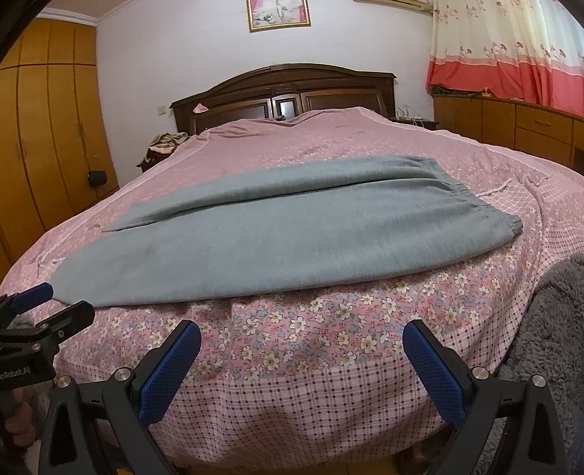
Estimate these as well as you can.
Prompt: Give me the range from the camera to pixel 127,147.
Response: About 2.23 metres

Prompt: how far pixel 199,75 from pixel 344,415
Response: About 2.86 metres

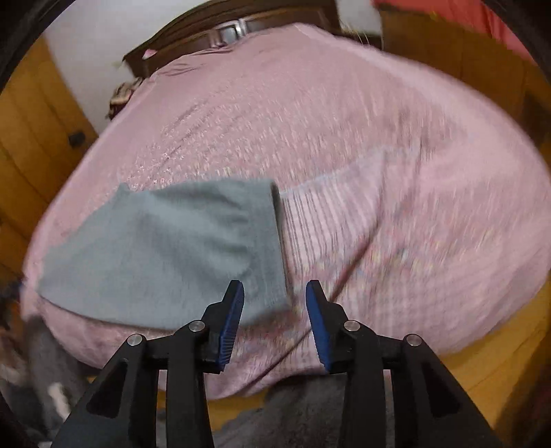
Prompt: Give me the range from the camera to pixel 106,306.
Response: About 0.24 metres

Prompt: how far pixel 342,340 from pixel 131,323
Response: About 0.28 metres

